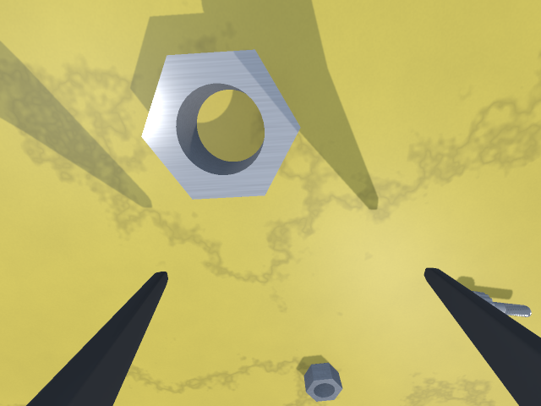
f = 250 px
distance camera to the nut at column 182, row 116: 71 mm.
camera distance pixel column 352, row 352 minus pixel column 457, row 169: 33 mm.
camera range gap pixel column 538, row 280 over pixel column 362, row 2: 36 mm.
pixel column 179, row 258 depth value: 106 mm.
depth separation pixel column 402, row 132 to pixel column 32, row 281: 23 mm.
